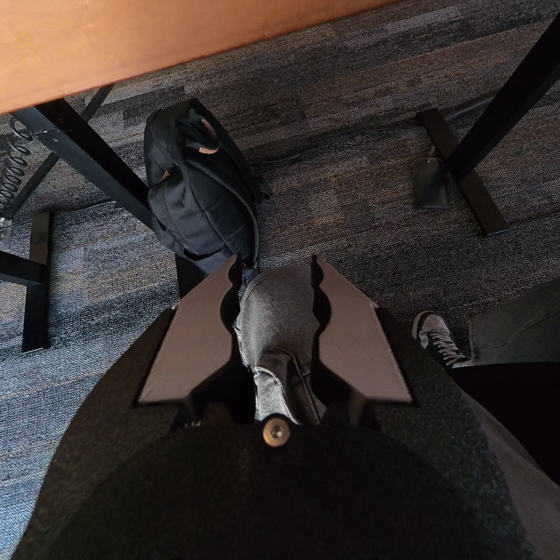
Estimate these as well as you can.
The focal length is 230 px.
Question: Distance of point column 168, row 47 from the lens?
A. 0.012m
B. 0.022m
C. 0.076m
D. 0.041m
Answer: C. 0.076m

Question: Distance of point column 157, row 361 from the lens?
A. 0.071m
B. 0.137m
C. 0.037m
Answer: A. 0.071m

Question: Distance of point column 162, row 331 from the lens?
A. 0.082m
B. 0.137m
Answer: A. 0.082m

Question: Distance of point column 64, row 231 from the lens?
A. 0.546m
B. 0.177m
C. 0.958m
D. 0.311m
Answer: C. 0.958m

